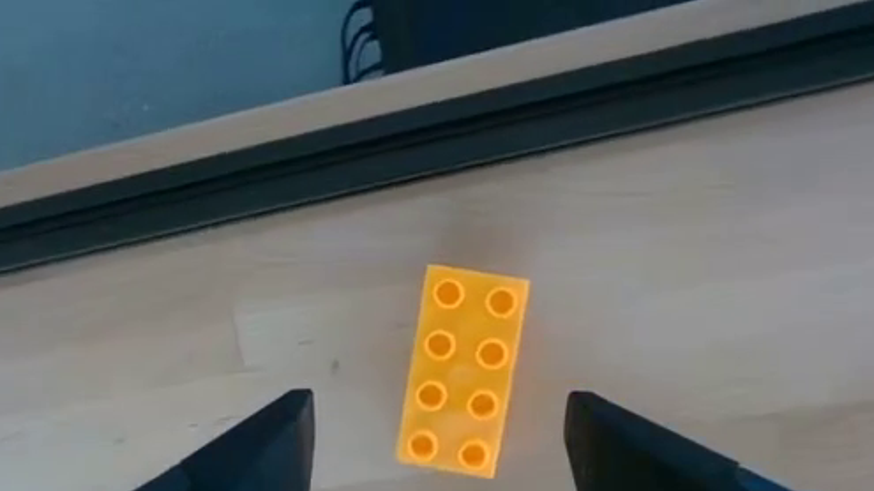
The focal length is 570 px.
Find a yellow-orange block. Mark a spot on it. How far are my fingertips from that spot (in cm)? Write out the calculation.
Where the fingertips would meet: at (447, 411), depth ~ 10.9 cm
Yellow-orange block: at (472, 306), depth ~ 18.0 cm
Forward = object depth - fingertip depth = 18.0 - 10.9 = 7.1 cm
Right of the fingertips ~ 1.5 cm
Down from the fingertips ~ -2.1 cm
Distance = sqrt(forward**2 + right**2 + down**2) = sqrt(7.1**2 + 1.5**2 + (-2.1)**2) = 7.6 cm
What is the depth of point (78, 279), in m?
0.215
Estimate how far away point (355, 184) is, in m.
0.190
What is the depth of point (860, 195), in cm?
18.0
